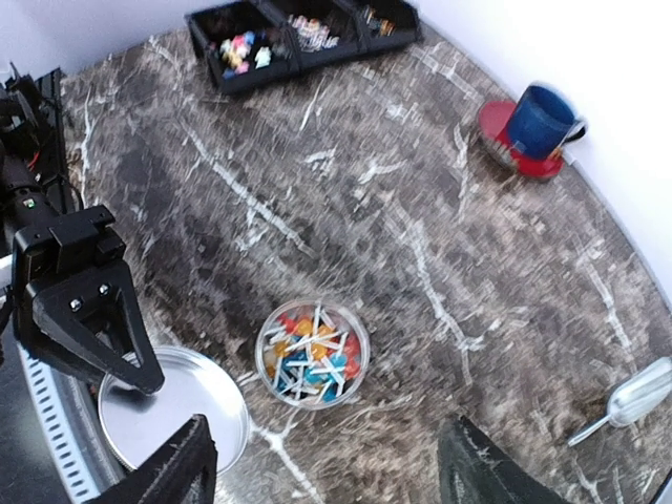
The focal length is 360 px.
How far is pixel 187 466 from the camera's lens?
0.074 meters

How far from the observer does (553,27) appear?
41.8 centimetres

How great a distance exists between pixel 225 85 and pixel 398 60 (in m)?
0.301

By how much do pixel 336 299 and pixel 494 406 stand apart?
0.690 ft

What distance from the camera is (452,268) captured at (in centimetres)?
39.8

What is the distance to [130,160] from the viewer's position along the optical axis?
1.392 ft

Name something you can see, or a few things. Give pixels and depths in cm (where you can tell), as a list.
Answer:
- small metal scoop (635, 397)
- jar (312, 352): 29.7 cm

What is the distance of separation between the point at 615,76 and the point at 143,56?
777 mm

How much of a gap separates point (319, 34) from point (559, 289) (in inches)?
21.81

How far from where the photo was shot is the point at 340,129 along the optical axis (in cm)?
46.8

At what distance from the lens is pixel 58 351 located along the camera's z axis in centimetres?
16.0

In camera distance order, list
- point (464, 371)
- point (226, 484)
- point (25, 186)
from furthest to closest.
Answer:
point (464, 371)
point (226, 484)
point (25, 186)

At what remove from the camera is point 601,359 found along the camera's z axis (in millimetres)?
363

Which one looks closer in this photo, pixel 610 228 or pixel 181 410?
pixel 181 410

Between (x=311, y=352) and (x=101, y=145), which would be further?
(x=101, y=145)

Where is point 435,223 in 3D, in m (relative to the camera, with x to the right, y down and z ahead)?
(0.132, -0.036, 0.420)

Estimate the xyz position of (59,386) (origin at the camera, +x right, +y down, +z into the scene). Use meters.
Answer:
(-0.291, 0.146, 0.299)

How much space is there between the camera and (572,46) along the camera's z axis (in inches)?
16.06
